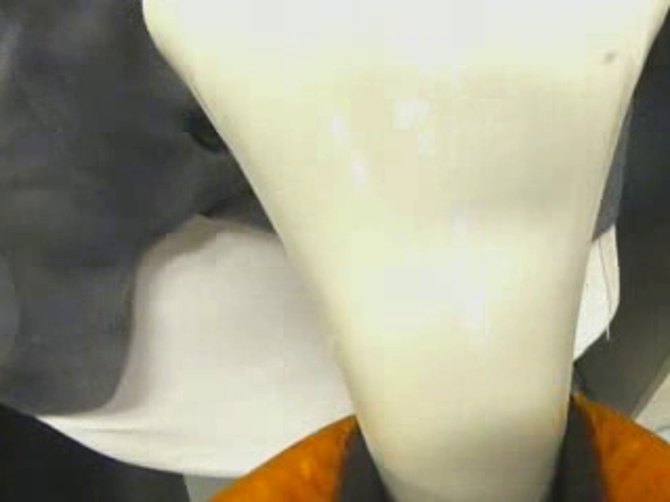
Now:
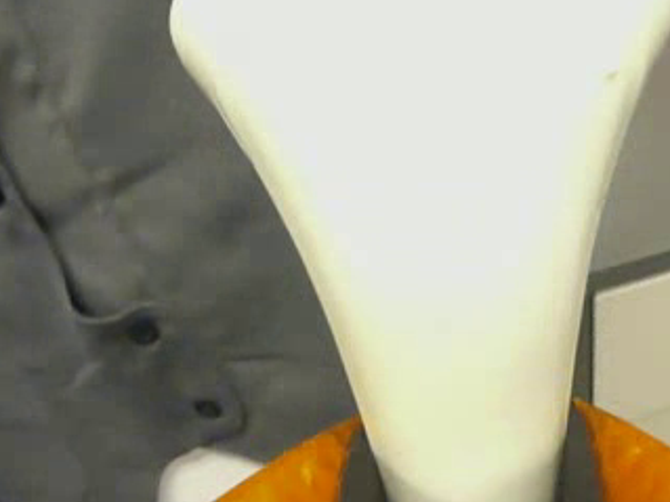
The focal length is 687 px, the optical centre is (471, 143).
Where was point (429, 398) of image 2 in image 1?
moved
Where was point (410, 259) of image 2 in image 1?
moved
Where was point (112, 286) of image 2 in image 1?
out of view
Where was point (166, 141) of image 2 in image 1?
out of view
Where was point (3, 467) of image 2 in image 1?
out of view
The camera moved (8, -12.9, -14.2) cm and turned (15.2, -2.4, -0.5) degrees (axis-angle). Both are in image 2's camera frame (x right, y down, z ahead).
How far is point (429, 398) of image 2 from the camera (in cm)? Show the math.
In image 1: it moved, so can't triangulate
Estimated depth ≈ 11.6 cm
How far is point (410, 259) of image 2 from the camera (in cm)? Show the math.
In image 1: it moved, so can't triangulate
Estimated depth ≈ 11.6 cm
